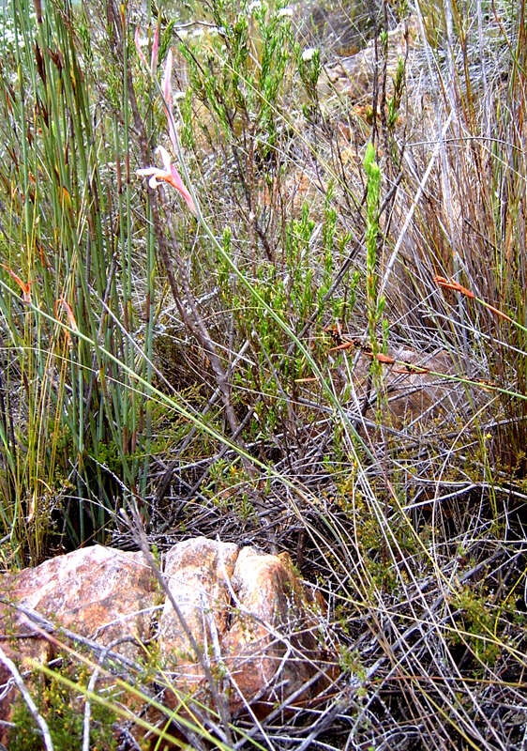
| the flowering stalk camera range | 101.7 cm |
| the pink flower seen at [168, 177]/pixel [269, 429] closer to camera | the pink flower seen at [168, 177] |
| the rock seen at [238, 624] camera depth | 107.3 cm |
| deeper of pixel [70, 415] and pixel [50, 596] | pixel [70, 415] |
| viewer distance to pixel [36, 621] | 106.6 cm |
